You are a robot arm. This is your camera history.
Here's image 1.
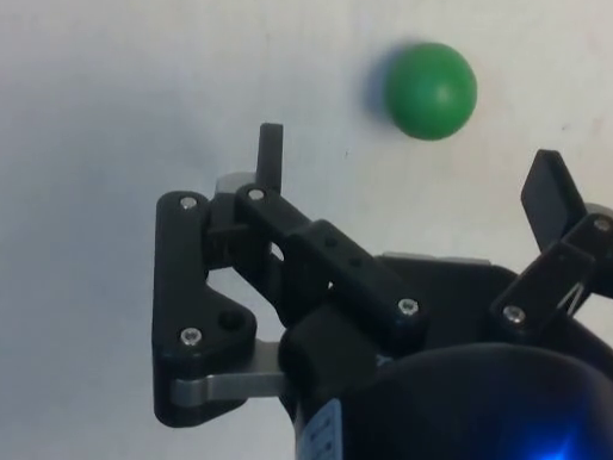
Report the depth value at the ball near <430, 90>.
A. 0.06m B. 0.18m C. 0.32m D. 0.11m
C. 0.32m
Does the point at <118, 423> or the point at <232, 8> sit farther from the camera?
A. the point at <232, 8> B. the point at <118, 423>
B. the point at <118, 423>
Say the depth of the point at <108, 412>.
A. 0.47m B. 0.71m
A. 0.47m
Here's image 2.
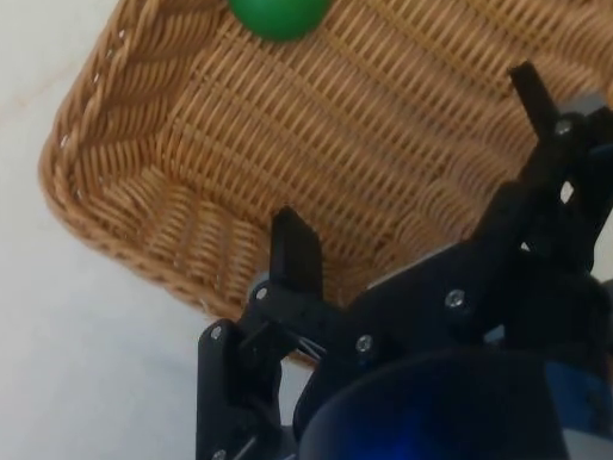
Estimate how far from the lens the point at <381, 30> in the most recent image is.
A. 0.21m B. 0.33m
B. 0.33m
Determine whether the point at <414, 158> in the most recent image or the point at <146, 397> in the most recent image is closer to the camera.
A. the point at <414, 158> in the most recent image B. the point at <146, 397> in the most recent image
A. the point at <414, 158> in the most recent image
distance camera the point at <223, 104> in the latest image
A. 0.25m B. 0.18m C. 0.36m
C. 0.36m
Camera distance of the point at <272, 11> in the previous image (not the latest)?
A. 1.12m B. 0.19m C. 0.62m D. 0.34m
D. 0.34m
